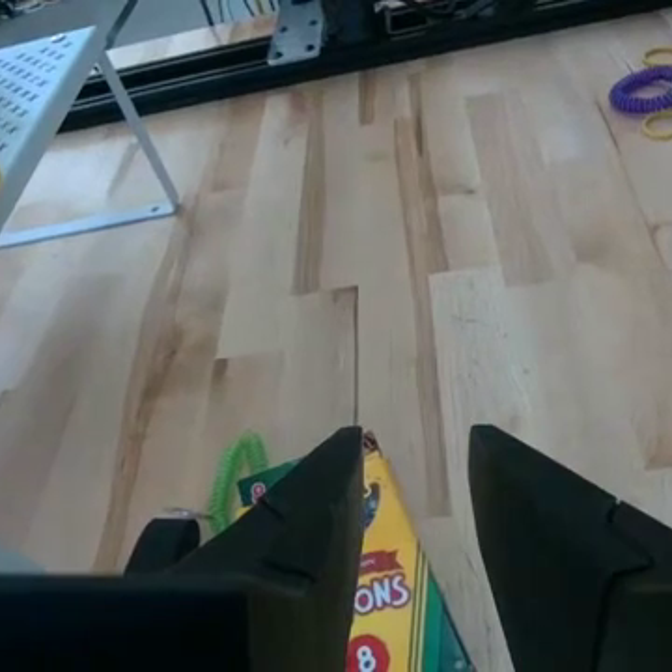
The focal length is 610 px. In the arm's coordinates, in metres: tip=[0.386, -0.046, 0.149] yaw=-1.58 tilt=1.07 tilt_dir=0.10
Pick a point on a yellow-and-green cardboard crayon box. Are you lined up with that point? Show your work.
Yellow-and-green cardboard crayon box: pixel (406, 641)
Going straight down, the gripper lands at: (476, 665)
Offset right in the image ≈ -0.025 m
Offset up in the image ≈ 0.007 m
Image right, in the arm's axes = (cos(yaw), sin(yaw)) = (cos(-1.58), sin(-1.58)) = (-0.009, -1.000)
Image up, in the arm's axes = (-sin(yaw), cos(yaw)) = (1.000, -0.009)
Move = offset right × image right + offset up × image up = -0.025 × (-0.009, -1.000) + 0.007 × (1.000, -0.009) = (0.007, 0.025) m
Goal = tip + move = (0.386, -0.046) + (0.007, 0.025) = (0.393, -0.021) m
Length of the move = √(0.007² + 0.025²) = 0.026 m
Lined up (within 0.02 m)? 0.026 ≥ 0.02, so no
